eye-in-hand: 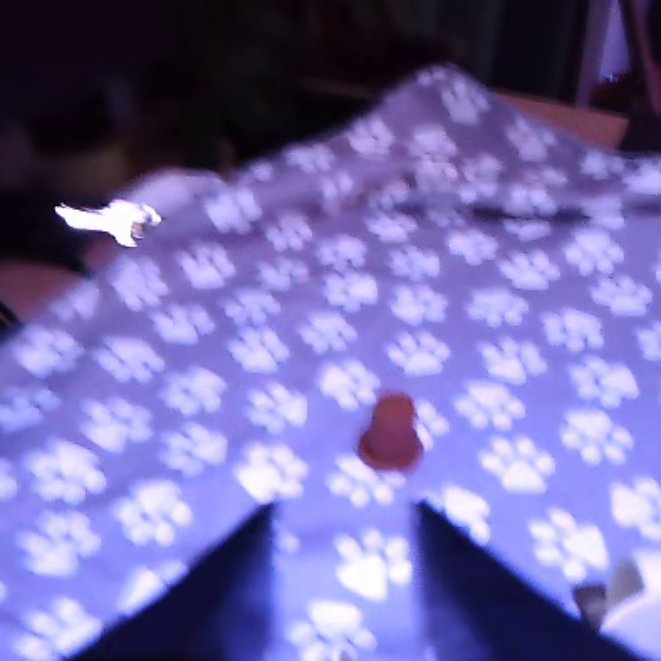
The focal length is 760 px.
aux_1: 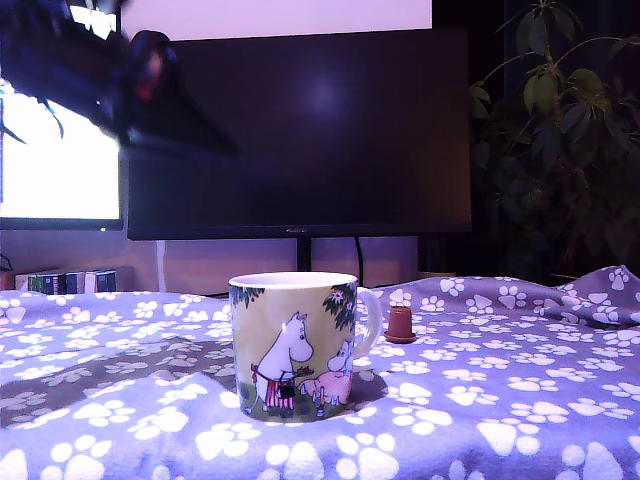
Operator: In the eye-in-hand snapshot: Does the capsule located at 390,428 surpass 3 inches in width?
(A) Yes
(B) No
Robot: B
